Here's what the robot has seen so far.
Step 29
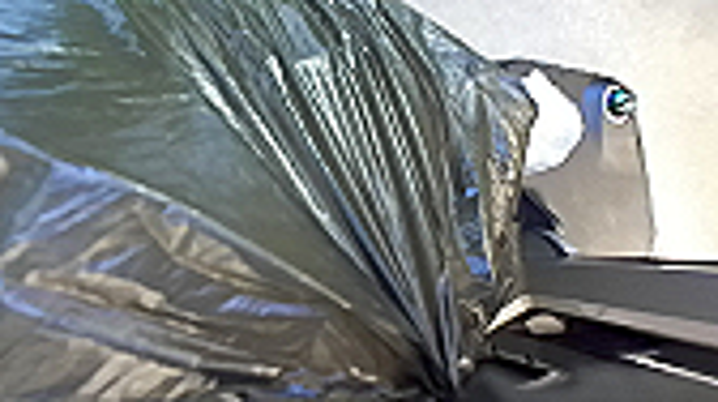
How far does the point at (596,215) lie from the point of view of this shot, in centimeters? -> 54.9 centimetres
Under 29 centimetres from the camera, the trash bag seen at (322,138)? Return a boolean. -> True
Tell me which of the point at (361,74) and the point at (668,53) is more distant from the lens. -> The point at (668,53)
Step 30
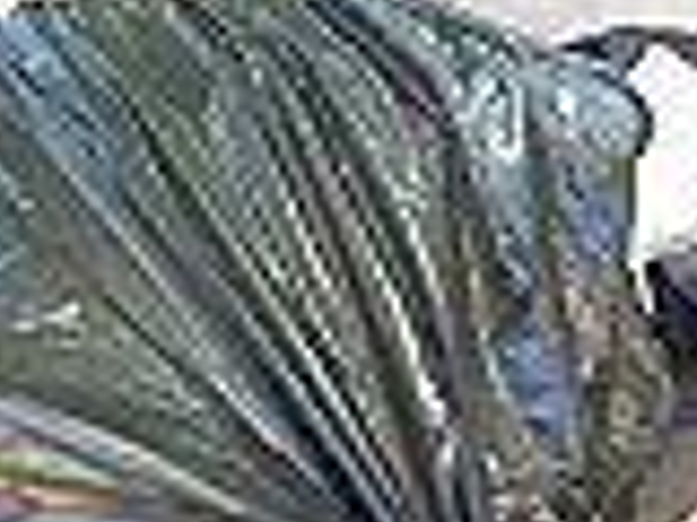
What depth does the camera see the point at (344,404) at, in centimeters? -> 13.9 centimetres
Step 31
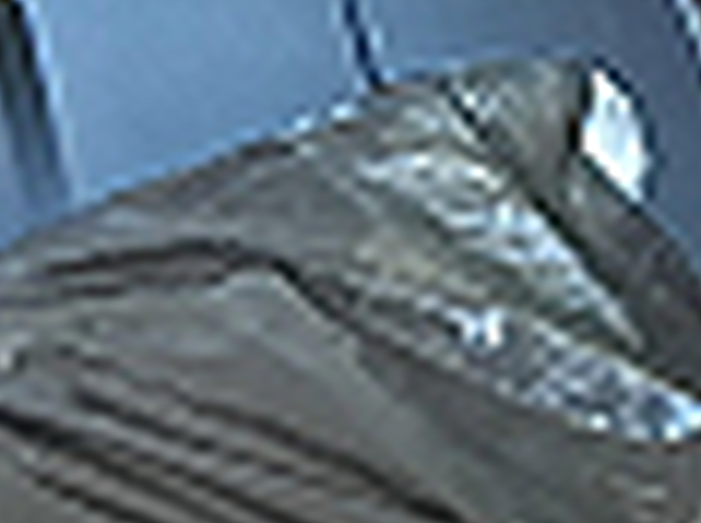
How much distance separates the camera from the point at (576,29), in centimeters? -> 51.0 centimetres
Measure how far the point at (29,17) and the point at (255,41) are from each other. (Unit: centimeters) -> 8.5 centimetres
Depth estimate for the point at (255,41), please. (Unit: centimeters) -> 45.2 centimetres
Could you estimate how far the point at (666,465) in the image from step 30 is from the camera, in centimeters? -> 31.6 centimetres
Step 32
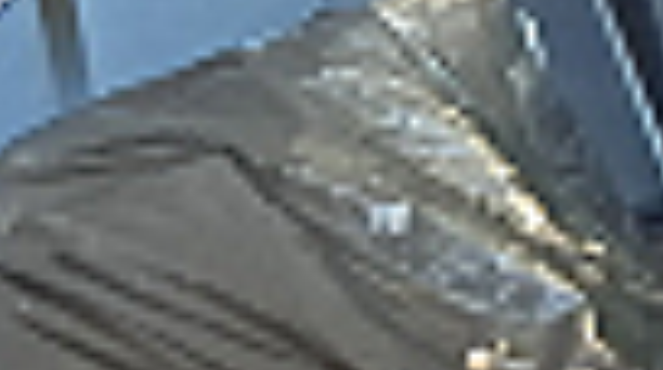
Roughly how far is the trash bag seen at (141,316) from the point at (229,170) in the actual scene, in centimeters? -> 3.5 centimetres
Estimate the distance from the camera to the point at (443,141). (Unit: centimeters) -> 18.0 centimetres
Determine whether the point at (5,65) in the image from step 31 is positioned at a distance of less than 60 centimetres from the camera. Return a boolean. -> True
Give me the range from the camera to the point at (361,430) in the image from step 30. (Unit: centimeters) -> 13.9 centimetres
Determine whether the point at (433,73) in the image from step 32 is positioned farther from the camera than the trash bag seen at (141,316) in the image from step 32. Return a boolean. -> True
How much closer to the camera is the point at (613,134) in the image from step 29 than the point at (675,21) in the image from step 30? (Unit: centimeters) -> 38.5 centimetres
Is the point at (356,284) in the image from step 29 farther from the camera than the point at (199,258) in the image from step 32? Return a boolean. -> False
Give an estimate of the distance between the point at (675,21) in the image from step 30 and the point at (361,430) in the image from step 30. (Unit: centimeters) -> 94.9 centimetres
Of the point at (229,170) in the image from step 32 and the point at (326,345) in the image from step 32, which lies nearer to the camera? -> The point at (326,345) in the image from step 32
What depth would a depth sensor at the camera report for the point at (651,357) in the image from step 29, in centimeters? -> 16.0 centimetres
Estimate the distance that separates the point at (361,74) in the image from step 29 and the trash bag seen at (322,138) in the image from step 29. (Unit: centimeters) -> 3.2 centimetres
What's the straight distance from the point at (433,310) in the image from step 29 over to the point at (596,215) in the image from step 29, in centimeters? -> 51.1 centimetres
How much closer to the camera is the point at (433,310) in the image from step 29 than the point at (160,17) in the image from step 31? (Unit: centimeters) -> 30.7 centimetres
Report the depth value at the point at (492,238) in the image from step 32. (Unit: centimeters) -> 16.2 centimetres
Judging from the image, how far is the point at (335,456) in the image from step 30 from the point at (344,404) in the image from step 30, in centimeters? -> 0.9 centimetres
